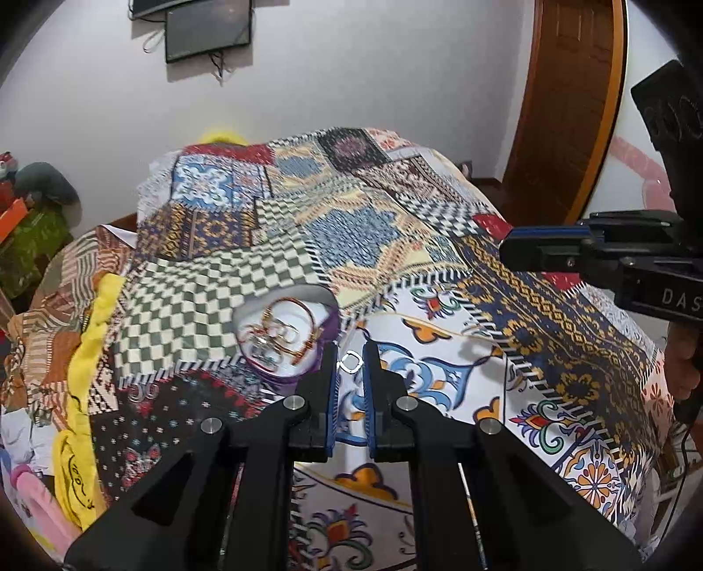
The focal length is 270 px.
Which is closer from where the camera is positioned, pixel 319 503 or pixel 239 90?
pixel 319 503

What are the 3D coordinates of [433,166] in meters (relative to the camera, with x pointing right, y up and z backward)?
(0.209, 0.301, -0.632)

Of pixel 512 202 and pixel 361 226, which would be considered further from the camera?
pixel 512 202

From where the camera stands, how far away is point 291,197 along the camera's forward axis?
20.34 inches

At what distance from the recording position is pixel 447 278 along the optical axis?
0.903 ft

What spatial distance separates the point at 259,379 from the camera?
222 mm

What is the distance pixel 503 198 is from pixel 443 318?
213.0 centimetres

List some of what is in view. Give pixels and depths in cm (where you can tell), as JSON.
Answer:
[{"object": "thin gold chain", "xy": [296, 354]}, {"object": "small silver ring", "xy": [350, 363]}, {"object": "purple heart-shaped jewelry box", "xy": [323, 323], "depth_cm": 22.2}, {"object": "patchwork bedspread", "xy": [396, 246], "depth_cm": 31.7}]

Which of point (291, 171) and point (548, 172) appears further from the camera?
point (548, 172)

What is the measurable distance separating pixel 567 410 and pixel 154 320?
391mm

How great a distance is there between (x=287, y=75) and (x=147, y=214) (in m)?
1.04

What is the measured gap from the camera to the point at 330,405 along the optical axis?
0.08 metres

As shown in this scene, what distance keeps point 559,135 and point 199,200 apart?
80.61 inches

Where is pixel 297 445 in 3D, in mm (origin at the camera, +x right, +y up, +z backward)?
(-16, -47, -67)

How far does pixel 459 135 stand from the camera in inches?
62.09

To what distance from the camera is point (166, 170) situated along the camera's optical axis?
1.430 feet

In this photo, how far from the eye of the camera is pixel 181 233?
36.2 centimetres

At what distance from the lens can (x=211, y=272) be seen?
30.9 cm
